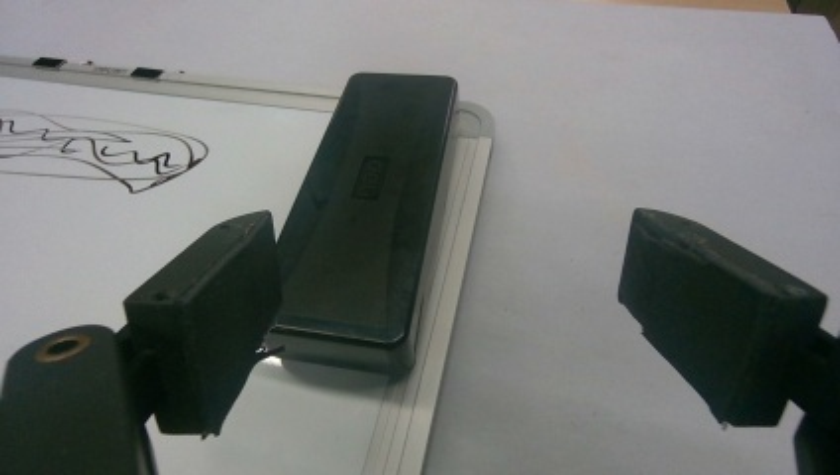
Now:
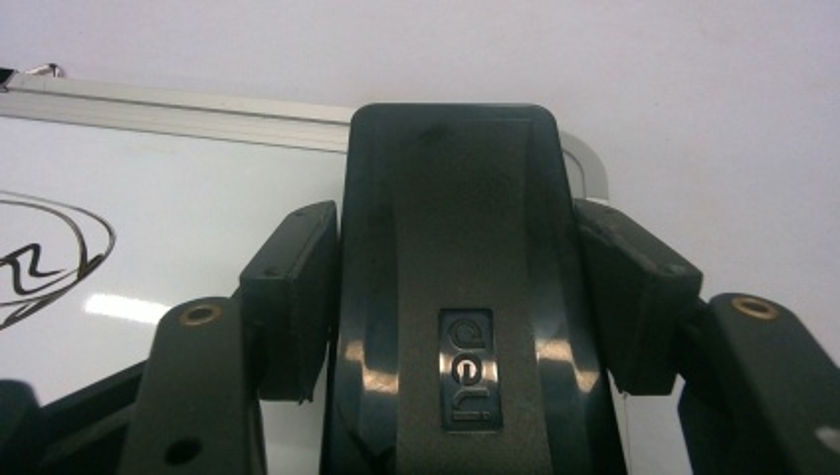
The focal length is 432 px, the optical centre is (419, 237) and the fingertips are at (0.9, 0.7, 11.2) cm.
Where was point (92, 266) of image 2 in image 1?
[195, 163]
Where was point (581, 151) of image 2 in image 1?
[480, 111]
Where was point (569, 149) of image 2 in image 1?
[473, 110]
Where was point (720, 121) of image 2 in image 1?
[595, 107]
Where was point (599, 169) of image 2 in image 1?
[491, 122]
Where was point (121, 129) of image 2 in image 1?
[219, 100]
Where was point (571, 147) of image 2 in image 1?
[474, 109]
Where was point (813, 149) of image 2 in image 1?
[656, 124]
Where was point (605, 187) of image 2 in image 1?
[493, 133]
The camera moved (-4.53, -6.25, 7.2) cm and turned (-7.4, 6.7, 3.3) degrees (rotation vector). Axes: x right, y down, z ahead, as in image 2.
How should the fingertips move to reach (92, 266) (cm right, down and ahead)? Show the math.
Same point in image 1: (195, 163)
Lens distortion: small
Without the rotation = (195, 163) rotated by (7.4, -6.7, -3.3) degrees = (112, 112)
Shift in y = 112 - 266 = -154 px
Pixels from centre = 112 - 237 = -125 px
Depth = (focal length * move down - pixels from centre * move ahead) / shift = (432 * (-6.25) - (-125) * 7.2) / (-154) = (-2700 - (-900)) / (-154) = -1800 / (-154) = 11.7 cm
Right of the camera = (x - centre x) * depth / focal length = (92 - 419) * 11.7 / 432 = -8.9 cm
Down from the camera = (y - centre y) * depth / focal length = (266 - 237) * 11.7 / 432 = 0.8 cm
From the fingertips = (right, down, depth) - fingertips = (-8.9, 0.8, 11.7) - (0.9, 0.7, 11.2) = (-9.8, 0.1, 0.5) cm
If I closed now, would that point be between the fingertips? no
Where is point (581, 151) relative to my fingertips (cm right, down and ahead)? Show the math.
Same point in image 1: (480, 111)
Lens distortion: small
Without the rotation = (480, 111) rotated by (7.4, -6.7, -3.3) degrees = (421, 47)
Shift in x = 421 - 581 = -160 px
Pixels from centre = 421 - 419 = 2 px
Depth = (focal length * move right - pixels from centre * move ahead) / shift = (432 * (-4.53) - 2 * 7.2) / (-160) = (-1956.96 - 14.4) / (-160) = -1971.36 / (-160) = 12.3 cm
Right of the camera = (x - centre x) * depth / focal length = (581 - 419) * 12.3 / 432 = 4.6 cm
Down from the camera = (y - centre y) * depth / focal length = (151 - 237) * 12.3 / 432 = -2.4 cm
From the fingertips = (right, down, depth) - fingertips = (4.6, -2.4, 12.3) - (0.9, 0.7, 11.2) = (3.7, -3.1, 1.1) cm
If I closed now, would that point be between the fingertips? no
